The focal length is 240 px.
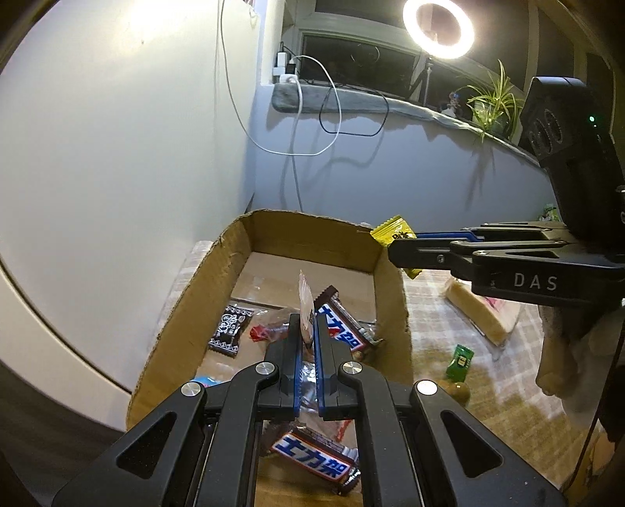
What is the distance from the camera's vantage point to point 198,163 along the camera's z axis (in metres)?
0.29

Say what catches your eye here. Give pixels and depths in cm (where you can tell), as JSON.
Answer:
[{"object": "round amber jelly cup", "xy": [457, 390], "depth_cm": 17.0}, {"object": "black patterned packet", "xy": [231, 330], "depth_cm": 20.4}, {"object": "cardboard box", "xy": [391, 296], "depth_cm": 21.5}, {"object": "small green packet", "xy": [461, 361], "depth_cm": 19.9}, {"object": "thin pale pink sachet", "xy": [306, 296]}]

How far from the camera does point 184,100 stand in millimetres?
207

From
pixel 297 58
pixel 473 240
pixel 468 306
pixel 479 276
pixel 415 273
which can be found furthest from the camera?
pixel 297 58

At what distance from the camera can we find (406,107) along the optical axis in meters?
0.50

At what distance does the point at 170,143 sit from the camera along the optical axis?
20.9 centimetres

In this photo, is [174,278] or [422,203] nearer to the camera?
[174,278]

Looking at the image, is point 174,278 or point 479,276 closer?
point 479,276

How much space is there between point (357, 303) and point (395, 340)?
7.7 cm

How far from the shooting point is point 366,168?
24.98 inches

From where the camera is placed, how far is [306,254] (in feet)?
0.95

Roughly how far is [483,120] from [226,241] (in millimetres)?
722

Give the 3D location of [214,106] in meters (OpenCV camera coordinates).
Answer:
(-0.144, -0.234, 0.294)

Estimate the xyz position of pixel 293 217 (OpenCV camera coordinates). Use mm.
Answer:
(-17, -46, 265)

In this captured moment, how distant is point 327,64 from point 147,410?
4.055ft

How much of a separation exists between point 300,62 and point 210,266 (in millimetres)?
764

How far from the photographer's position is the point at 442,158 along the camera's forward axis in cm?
58.7

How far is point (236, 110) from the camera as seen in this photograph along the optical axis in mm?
390
